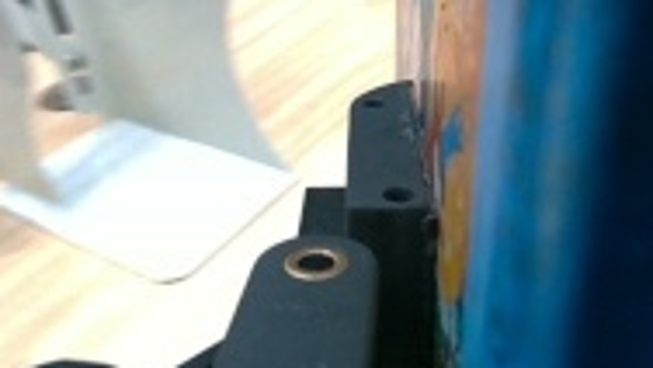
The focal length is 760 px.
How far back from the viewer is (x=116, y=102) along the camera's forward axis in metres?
0.43

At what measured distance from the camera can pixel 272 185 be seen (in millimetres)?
368

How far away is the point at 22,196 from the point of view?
0.39 metres

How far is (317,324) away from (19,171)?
1.063 ft

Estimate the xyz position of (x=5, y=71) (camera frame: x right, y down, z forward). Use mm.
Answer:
(-130, -46, 319)

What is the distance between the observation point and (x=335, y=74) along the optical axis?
458mm

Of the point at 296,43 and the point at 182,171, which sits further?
the point at 296,43

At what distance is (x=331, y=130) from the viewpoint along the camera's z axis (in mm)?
407

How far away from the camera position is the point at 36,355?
0.30 meters

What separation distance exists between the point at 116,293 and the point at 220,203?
6.4 cm

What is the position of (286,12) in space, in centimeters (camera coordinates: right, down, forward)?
(-2.7, -12.3, 54.3)

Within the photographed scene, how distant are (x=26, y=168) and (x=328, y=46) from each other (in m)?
0.21

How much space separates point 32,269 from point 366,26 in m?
0.27

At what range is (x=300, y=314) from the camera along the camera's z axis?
2.86 inches

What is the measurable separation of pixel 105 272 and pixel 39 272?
0.03 m

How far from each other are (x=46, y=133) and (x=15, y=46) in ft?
0.49

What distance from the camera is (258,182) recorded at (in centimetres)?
37.2

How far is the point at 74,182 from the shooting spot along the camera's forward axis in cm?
39.6

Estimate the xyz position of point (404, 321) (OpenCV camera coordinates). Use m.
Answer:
(0.009, 0.016, 0.090)
